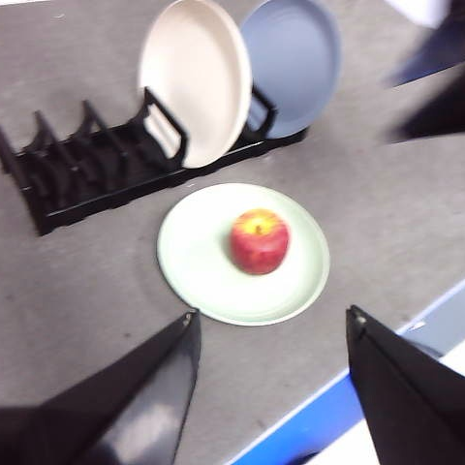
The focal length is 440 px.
Which object is physically narrower, the green plate at pixel <200, 270> or the apple? -> The apple
Is the cream-white plate at pixel <195, 62> to the right of the blue plate at pixel <292, 38> or to the left of it, in the image? -> Left
In the image, should the blue plate at pixel <292, 38> move up or down to reach the rack at pixel <115, 171>? -> Down
Determine if the rack at pixel <115, 171> sits right or left of the blue plate at pixel <292, 38> in the picture. -> Left
To get to the blue plate at pixel <292, 38>, must the green plate at pixel <200, 270> move right or left in the picture? -> Right
left or right: which way does the rack at pixel <115, 171> go to reach the apple? -> Right
